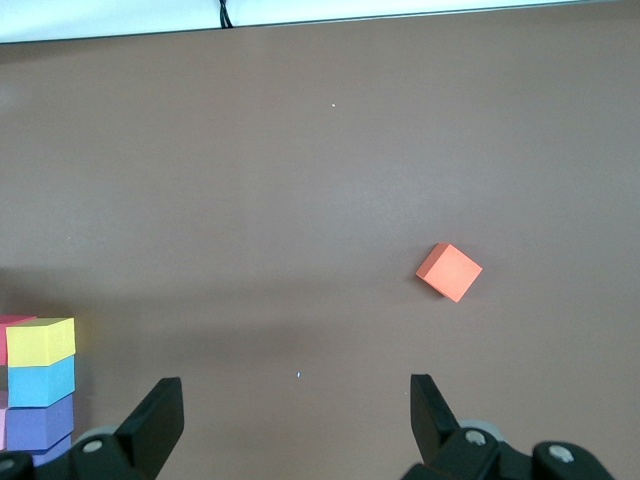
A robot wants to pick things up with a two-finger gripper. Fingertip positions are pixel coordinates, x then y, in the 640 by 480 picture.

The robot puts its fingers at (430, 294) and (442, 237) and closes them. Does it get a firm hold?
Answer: Yes

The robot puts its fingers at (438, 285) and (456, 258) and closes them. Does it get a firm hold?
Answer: No

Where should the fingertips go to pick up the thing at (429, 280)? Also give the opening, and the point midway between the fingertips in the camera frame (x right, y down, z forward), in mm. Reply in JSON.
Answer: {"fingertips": [[432, 293], [461, 249]], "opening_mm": 78, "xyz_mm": [185, 45, 573]}

